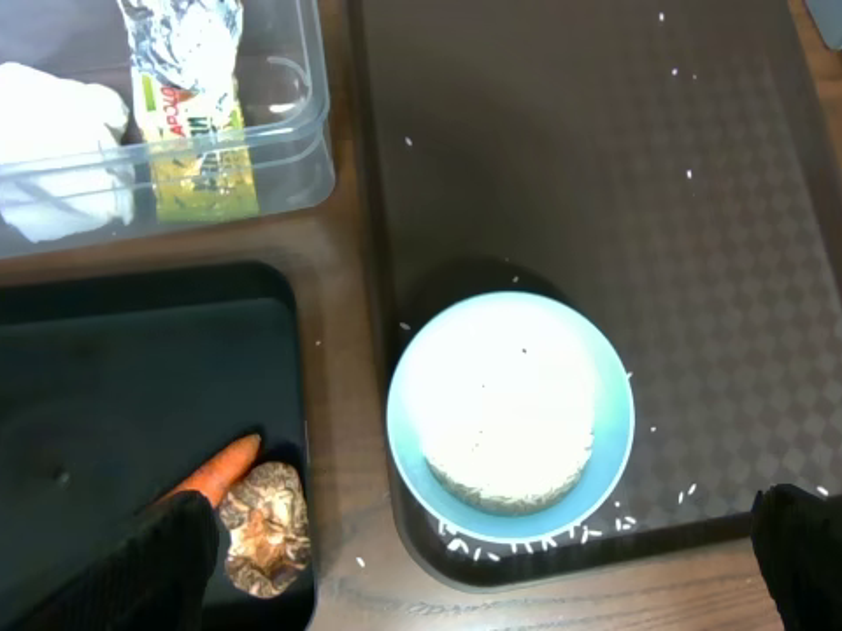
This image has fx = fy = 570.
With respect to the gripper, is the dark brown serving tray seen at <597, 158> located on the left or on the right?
right
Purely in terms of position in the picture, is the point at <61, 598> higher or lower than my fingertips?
Lower
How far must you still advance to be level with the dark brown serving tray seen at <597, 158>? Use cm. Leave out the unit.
29.6
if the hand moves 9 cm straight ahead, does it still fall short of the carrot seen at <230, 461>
Yes
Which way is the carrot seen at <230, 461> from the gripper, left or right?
left
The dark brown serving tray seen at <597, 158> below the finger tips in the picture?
No
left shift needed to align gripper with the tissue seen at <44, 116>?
Yes
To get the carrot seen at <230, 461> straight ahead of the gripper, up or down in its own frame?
down
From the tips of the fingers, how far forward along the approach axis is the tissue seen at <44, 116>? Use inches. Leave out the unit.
10.2
